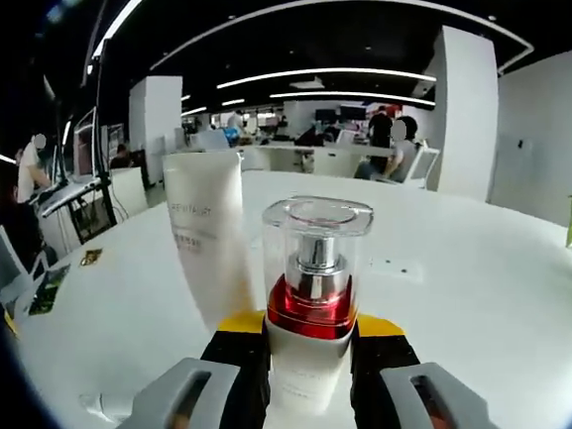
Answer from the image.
Tell me the distance from the viewpoint to the tall white tube @ (208, 234).
1. 18 cm
2. 9 cm
Answer: 2.
Tell me the distance from the viewpoint to the surface at (150, 254).
1. 66 cm
2. 34 cm
Answer: 2.
Tell me the distance from the viewpoint to the white table @ (476, 287).
1. 82 cm
2. 33 cm
3. 52 cm
4. 21 cm
Answer: 4.
Tell me the distance from the viewpoint to the pump bottle @ (312, 297).
1. 12 cm
2. 8 cm
3. 5 cm
4. 17 cm
Answer: 2.
